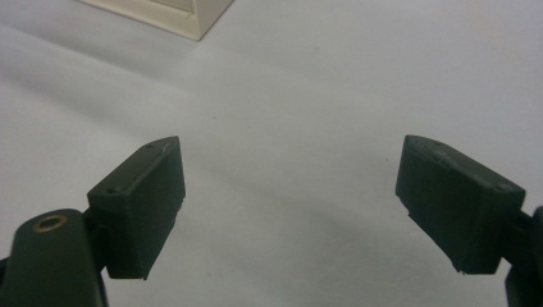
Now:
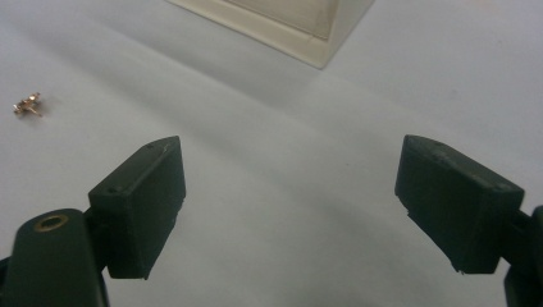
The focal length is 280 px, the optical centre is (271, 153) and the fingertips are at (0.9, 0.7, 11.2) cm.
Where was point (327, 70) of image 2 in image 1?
[204, 41]
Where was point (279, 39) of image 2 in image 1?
[160, 18]
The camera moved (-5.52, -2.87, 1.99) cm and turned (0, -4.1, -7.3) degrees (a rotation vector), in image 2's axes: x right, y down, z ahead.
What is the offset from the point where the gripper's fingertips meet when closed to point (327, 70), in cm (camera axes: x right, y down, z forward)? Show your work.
Same point in image 1: (204, 41)
Lens distortion: small
With the camera's turn undone = (204, 41) rotated by (0, 4.1, 7.3) degrees = (239, 36)
Disparity in x = 239 - 327 = -88 px
Pixels from centre = 239 - 271 = -32 px
Depth = (focal length * move right - pixels from centre * move ahead) / disparity = (280 * (-5.52) - (-32) * 1.99) / (-88) = (-1545.6 - (-63.68)) / (-88) = -1481.92 / (-88) = 16.8 cm
Right of the camera = (x - centre x) * depth / focal length = (327 - 271) * 16.8 / 280 = 3.4 cm
Down from the camera = (y - centre y) * depth / focal length = (70 - 153) * 16.8 / 280 = -5.0 cm
Offset = (right, down, depth) - fingertips = (3.4, -5.0, 16.8) - (0.9, 0.7, 11.2) = (2.5, -5.7, 5.6) cm
Between the fingers? no
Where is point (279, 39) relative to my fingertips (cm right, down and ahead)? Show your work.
Same point in image 1: (160, 18)
Lens distortion: small
With the camera's turn undone = (160, 18) rotated by (0, 4.1, 7.3) degrees = (200, 10)
Disparity in x = 200 - 279 = -79 px
Pixels from centre = 200 - 271 = -71 px
Depth = (focal length * move right - pixels from centre * move ahead) / disparity = (280 * (-5.52) - (-71) * 1.99) / (-79) = (-1545.6 - (-141.29)) / (-79) = -1404.31 / (-79) = 17.8 cm
Right of the camera = (x - centre x) * depth / focal length = (279 - 271) * 17.8 / 280 = 0.5 cm
Down from the camera = (y - centre y) * depth / focal length = (39 - 153) * 17.8 / 280 = -7.2 cm
Offset = (right, down, depth) - fingertips = (0.5, -7.2, 17.8) - (0.9, 0.7, 11.2) = (-0.4, -7.9, 6.6) cm
Between the fingers? no
